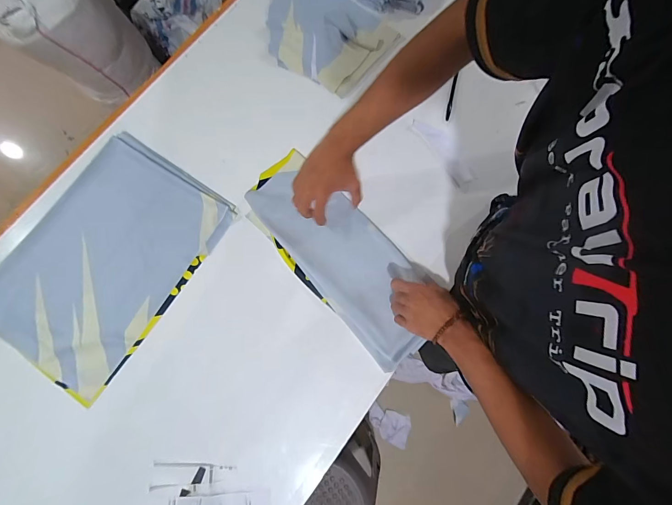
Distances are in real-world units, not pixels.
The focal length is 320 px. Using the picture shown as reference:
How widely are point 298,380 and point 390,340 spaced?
18.8 cm

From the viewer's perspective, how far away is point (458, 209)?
648 mm

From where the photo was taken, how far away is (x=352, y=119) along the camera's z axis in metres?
0.500

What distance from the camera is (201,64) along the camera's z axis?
2.380 ft

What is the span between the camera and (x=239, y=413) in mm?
577

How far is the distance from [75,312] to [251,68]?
0.612 metres

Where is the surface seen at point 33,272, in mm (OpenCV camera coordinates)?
(-554, 37, 591)

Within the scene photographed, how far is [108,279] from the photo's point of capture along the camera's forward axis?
608 mm

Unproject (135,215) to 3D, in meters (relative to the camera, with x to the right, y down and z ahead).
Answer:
(-0.381, -0.071, 0.613)

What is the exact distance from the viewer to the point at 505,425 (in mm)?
398

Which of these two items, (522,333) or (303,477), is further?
(303,477)

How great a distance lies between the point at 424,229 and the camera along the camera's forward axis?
0.648m

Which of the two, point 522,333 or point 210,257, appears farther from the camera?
point 210,257

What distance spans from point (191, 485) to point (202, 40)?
899mm

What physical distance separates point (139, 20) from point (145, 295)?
4.579ft

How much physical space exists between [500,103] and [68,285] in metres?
0.893

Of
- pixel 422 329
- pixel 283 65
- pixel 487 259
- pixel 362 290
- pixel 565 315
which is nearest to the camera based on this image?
pixel 565 315

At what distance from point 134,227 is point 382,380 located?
547 millimetres

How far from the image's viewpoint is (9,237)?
618 mm

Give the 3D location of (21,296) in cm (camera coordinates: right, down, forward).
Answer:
(-57.6, 8.0, 59.0)

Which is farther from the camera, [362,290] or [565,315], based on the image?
[362,290]

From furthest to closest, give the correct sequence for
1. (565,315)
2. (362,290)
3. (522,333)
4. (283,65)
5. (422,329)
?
(283,65), (362,290), (422,329), (522,333), (565,315)

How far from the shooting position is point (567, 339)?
252 millimetres
